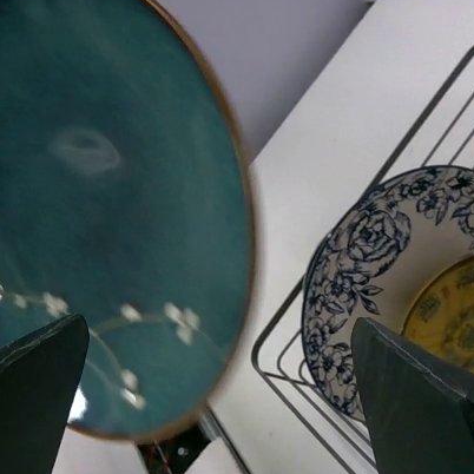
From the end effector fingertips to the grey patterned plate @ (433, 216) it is 26.9 centimeters.
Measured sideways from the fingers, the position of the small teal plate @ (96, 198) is 6.0 centimeters left.
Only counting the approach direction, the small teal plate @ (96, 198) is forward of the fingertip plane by 8.2 centimeters.
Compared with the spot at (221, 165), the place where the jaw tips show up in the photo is lower.
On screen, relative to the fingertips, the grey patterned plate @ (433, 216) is higher.
